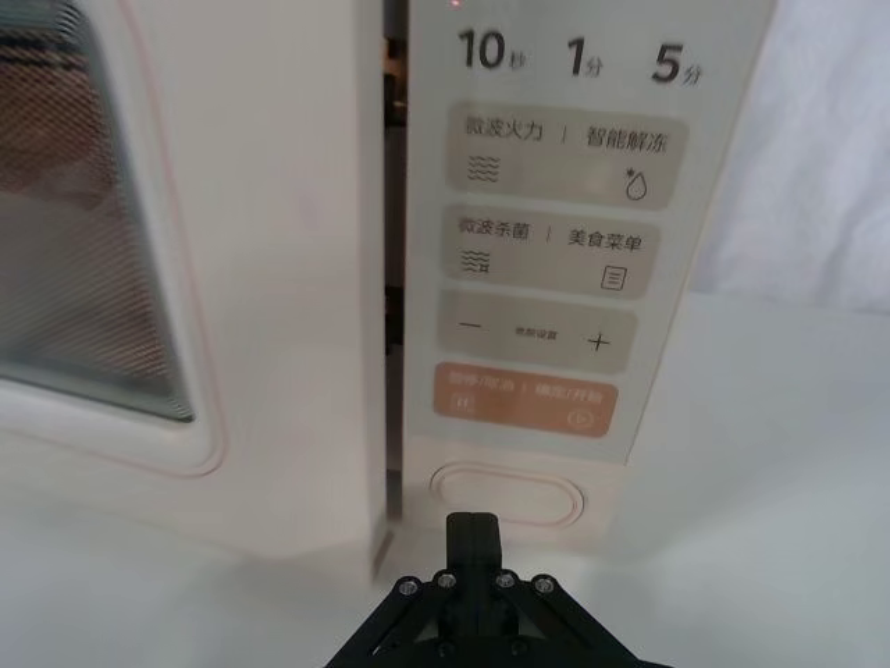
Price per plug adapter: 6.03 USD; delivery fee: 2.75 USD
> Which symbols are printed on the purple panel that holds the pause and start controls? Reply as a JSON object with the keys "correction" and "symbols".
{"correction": "The panel is orange, not purple.", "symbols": ["pause bars", "a play triangle in a circle"]}
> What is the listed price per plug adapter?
6.03 USD
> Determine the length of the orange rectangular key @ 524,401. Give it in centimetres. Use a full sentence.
Measured end to end, the orange rectangular key @ 524,401 is approximately 5.8 cm.
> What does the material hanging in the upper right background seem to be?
It seems to be a whitish, slightly wrinkled fabric.
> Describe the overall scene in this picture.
A pale microwave with Chinese labels on its control panel stands on a white surface, and its door is slightly open. A black gripper reaches in from the bottom edge, close to the lower part of the control panel. Whitish fabric-like material hangs in the background on the right.
